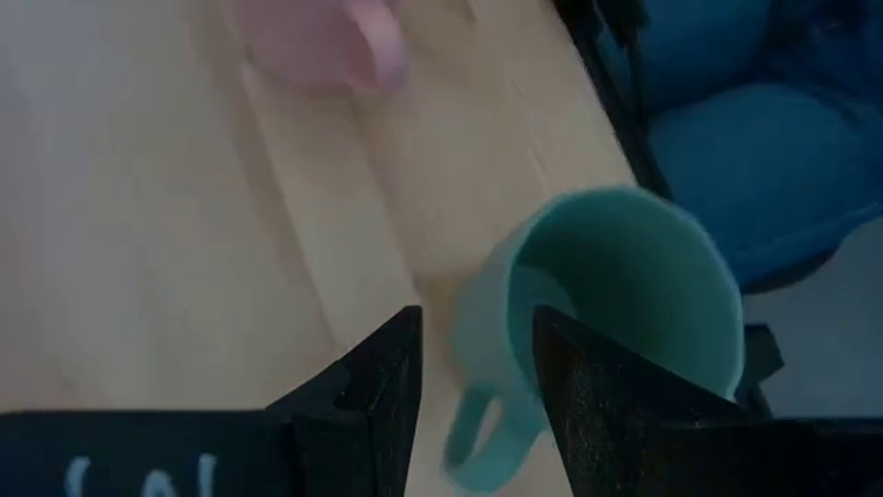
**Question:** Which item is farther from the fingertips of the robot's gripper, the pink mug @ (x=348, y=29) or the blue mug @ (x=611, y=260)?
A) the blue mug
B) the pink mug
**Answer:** B

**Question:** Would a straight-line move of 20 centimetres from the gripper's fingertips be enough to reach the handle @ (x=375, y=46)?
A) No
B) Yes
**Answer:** B

